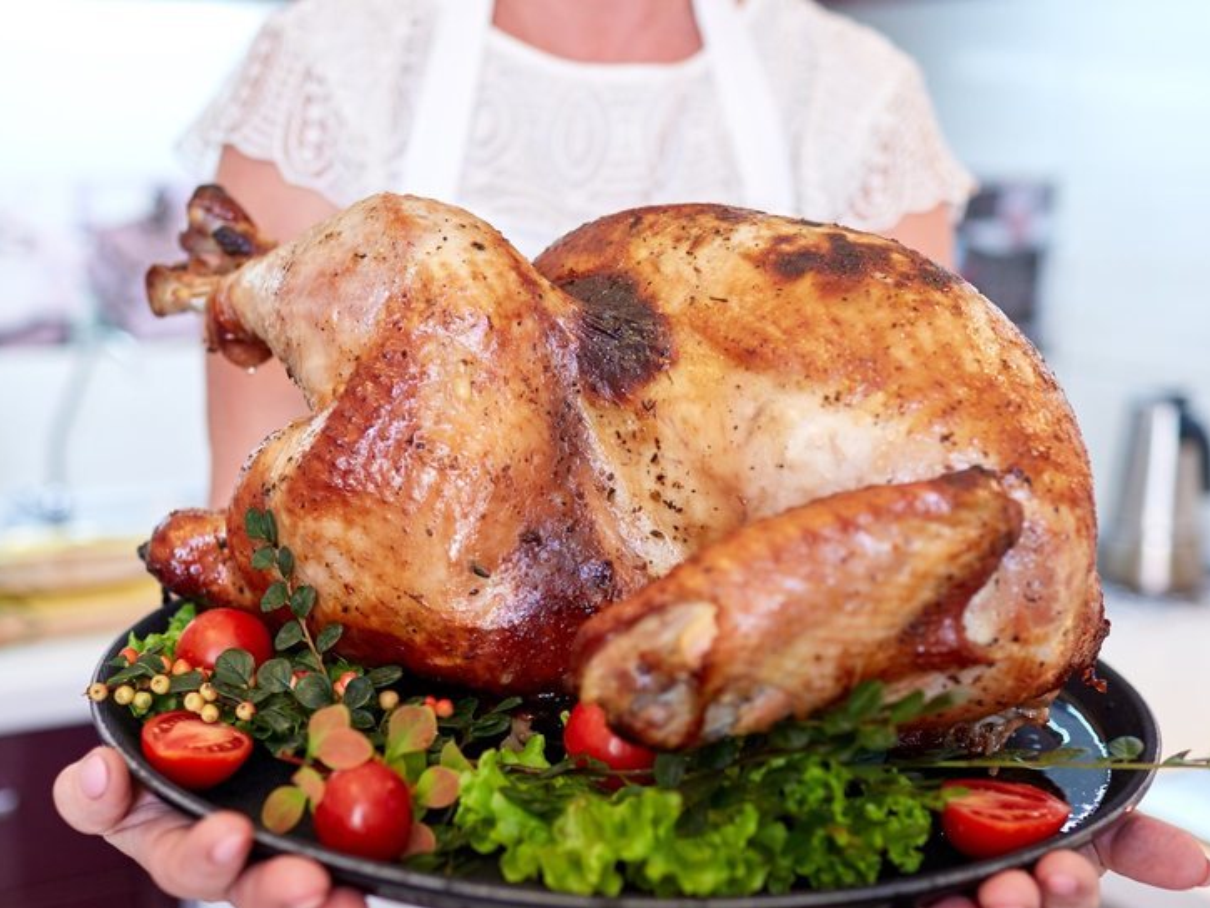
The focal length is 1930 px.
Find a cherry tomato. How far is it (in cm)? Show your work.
Position in the image: (1000, 817)
Edges: (940, 820), (1070, 812)
Size in the image = √((1070 - 940)² + (820 - 812)²) = 130 px
True size ≈ 4.9 cm
Depth = focal length × true size / size in the image = 1930 × 4.9 / 130 = 72.7 cm
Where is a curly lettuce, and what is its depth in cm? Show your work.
Position in the image: (696, 827)
Edges: (454, 823), (927, 827)
Size in the image = √((927 - 454)² + (827 - 823)²) = 473 px
True size ≈ 17.1 cm
Depth = focal length × true size / size in the image = 1930 × 17.1 / 473 = 69.8 cm
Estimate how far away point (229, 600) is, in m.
0.872
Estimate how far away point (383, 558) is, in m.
0.798
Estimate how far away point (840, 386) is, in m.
0.767
